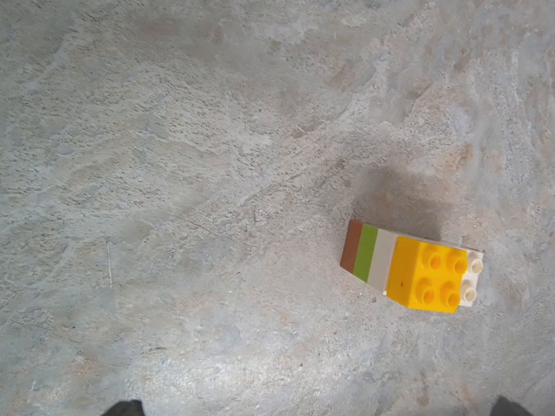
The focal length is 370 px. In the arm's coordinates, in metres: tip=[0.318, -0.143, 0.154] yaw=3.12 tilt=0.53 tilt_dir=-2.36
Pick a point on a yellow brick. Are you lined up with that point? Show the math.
Yellow brick: at (427, 268)
Spot straight below the gripper: (231, 273)
Gap right in the picture ≈ 0.082 m
Gap up in the picture ≈ 0.013 m
Picture right, in the arm's axes = (cos(yaw), sin(yaw)) = (cos(3.12), sin(3.12)) = (-1.000, 0.022)
Picture up, in the arm's axes = (-sin(yaw), cos(yaw)) = (-0.022, -1.000)
Move = gap right * picture right + gap up * picture up = 0.082 * (-1.000, 0.022) + 0.013 * (-0.022, -1.000) = (-0.082, -0.011) m
Goal = tip + move = (0.318, -0.143) + (-0.082, -0.011) = (0.236, -0.154) m
Distance to move = sqrt((-0.082)^2 + (-0.011)^2) = 0.083 m
Lined up (within 0.02 m)? 0.083 >= 0.02, so no
